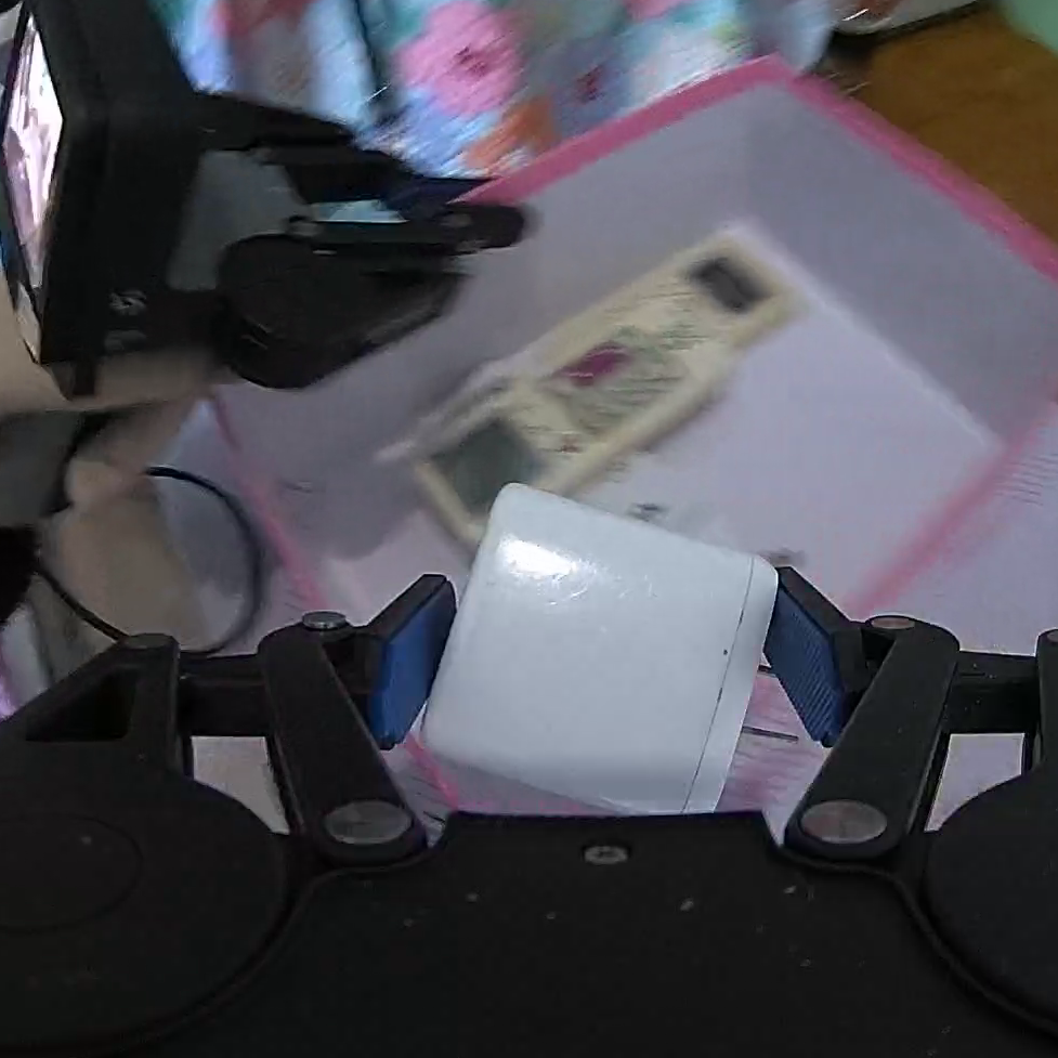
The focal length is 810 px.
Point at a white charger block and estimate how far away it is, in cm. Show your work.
Pixel: (604, 653)
Edge pixels: (456, 616), (749, 706)
Apparent span = √((749 − 456)² + (706 − 616)²) = 307 px
True span ≈ 4.7 cm
Distance from the camera = focal length × true span / apparent span = 810 × 4.7 / 307 = 12.4 cm
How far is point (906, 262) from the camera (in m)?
0.358
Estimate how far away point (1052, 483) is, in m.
0.356
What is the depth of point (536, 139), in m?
1.047
